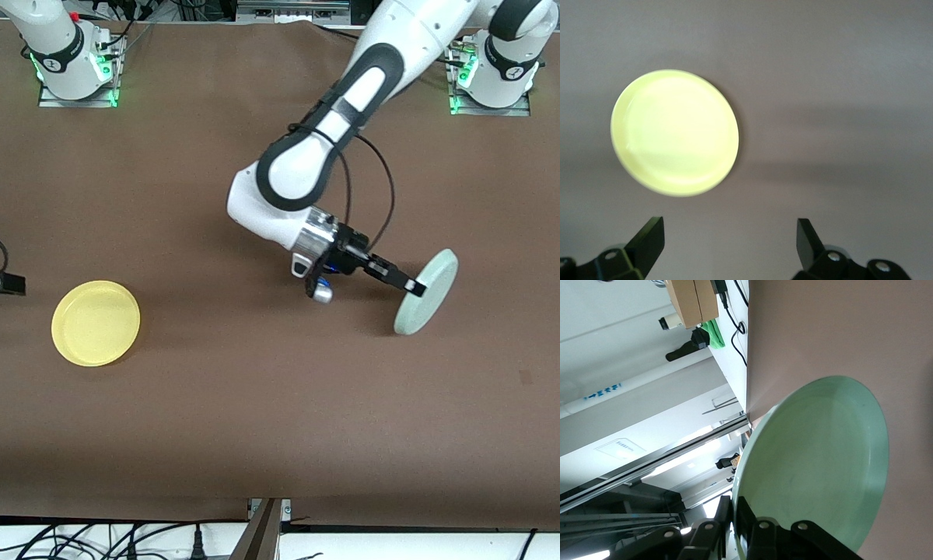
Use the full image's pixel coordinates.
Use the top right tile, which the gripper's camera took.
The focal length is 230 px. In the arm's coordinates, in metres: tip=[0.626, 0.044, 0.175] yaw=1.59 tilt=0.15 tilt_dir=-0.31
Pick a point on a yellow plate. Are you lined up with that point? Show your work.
Yellow plate: at (675, 132)
Spot straight below the gripper: (745, 149)
Gap right in the image ≈ -0.104 m
Gap up in the image ≈ 0.027 m
Image right, in the arm's axes = (cos(yaw), sin(yaw)) = (cos(1.59), sin(1.59)) = (-0.019, 1.000)
Image up, in the arm's axes = (-sin(yaw), cos(yaw)) = (-1.000, -0.019)
Move = gap right × image right + gap up × image up = -0.104 × (-0.019, 1.000) + 0.027 × (-1.000, -0.019) = (-0.025, -0.105) m
Target = tip + move = (0.626, 0.044) + (-0.025, -0.105) = (0.601, -0.061) m
Length of the move = √((-0.025)² + (-0.105)²) = 0.108 m
Lined up (within 0.02 m)? 0.108 ≥ 0.02, so no
